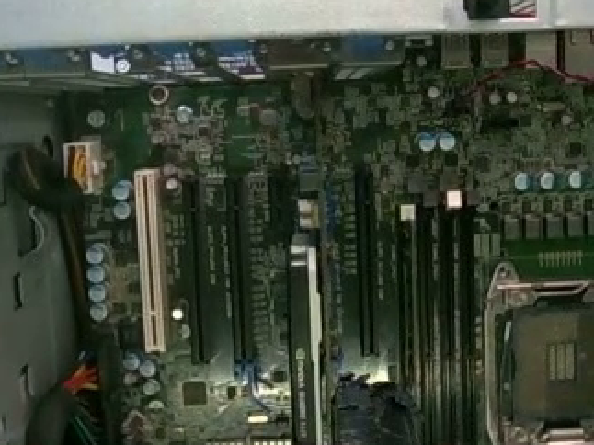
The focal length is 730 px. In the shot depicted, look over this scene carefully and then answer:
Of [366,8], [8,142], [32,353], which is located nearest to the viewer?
[366,8]

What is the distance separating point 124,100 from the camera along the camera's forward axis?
0.347m

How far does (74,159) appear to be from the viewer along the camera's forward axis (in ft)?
1.076

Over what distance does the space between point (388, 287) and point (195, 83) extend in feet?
0.446

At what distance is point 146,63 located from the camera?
242mm

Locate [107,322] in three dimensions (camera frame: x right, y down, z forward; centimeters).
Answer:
(-9.2, 4.8, 36.1)

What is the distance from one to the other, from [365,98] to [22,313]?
180mm

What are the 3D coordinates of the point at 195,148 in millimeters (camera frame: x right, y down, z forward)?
(-48, -36, 351)

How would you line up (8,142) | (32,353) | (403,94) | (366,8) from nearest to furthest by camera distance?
(366,8) < (8,142) < (32,353) < (403,94)

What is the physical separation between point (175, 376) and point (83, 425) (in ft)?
0.165

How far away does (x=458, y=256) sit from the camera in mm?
355

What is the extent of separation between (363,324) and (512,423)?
0.300ft

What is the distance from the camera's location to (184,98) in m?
0.348

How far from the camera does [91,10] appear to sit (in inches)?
7.67

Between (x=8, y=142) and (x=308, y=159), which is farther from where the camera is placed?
(x=308, y=159)

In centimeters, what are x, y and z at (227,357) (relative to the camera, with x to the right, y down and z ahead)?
(-3.4, 6.6, 36.5)

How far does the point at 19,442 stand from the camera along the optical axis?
0.977 ft

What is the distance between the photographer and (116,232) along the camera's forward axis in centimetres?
35.6

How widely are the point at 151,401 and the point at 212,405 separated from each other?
3.0cm

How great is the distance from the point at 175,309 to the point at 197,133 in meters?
0.087

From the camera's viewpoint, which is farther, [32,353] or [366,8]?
[32,353]

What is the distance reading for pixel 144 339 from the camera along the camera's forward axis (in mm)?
362

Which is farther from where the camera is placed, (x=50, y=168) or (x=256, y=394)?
(x=256, y=394)
